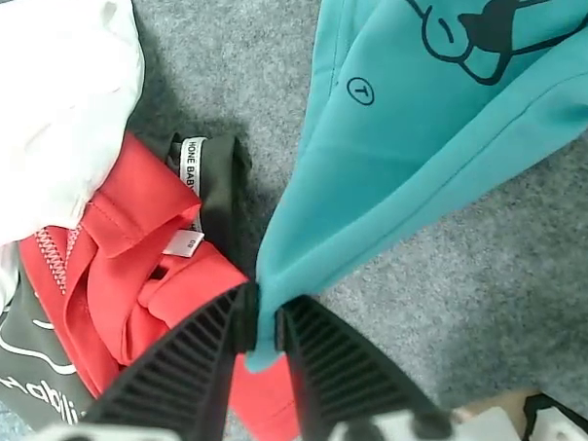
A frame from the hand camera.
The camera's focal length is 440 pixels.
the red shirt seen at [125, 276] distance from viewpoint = 7 in.
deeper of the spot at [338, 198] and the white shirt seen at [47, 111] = The white shirt seen at [47, 111].
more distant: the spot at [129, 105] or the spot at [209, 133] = The spot at [209, 133].
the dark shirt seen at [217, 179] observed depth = 8 in.
